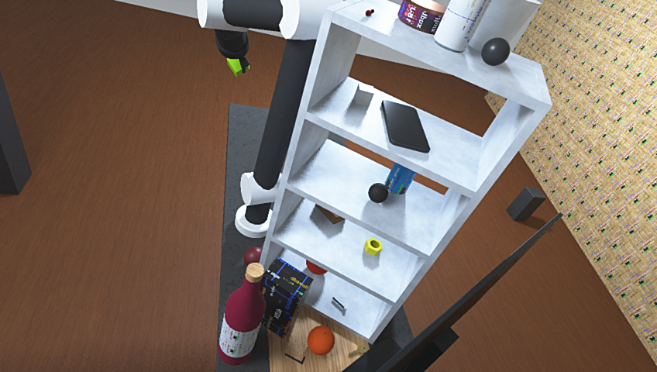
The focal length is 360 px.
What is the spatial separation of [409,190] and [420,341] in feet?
1.529

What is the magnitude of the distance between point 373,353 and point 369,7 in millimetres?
766

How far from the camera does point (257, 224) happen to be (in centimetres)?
106.4

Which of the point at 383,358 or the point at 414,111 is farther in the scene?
the point at 383,358

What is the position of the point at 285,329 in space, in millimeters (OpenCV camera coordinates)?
(-99, 332, 841)

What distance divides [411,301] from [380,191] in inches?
64.67

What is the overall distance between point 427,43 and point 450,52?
0.123 feet

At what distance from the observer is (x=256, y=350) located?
0.831 meters

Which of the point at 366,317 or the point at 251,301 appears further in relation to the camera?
the point at 366,317

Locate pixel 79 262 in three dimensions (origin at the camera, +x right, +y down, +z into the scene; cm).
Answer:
(-123.1, 37.7, 179.8)

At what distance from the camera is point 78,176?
2190 mm

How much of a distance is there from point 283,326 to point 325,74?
1.849 ft

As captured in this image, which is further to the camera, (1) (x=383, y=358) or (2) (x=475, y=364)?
(2) (x=475, y=364)

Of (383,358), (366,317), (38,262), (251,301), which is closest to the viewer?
(251,301)

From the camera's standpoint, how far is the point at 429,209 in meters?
0.814

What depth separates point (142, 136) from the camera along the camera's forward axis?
2.617 m

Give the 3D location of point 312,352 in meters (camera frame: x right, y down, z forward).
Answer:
(-0.037, 0.385, 0.843)

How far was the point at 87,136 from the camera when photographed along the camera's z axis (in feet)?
8.086

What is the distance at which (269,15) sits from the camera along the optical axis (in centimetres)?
70.1

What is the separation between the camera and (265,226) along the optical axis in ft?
3.502

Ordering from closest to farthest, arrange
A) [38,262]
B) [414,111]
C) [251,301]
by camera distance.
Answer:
[251,301], [414,111], [38,262]

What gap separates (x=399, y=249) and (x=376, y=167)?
8.92 inches

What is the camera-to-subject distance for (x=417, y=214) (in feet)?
2.591
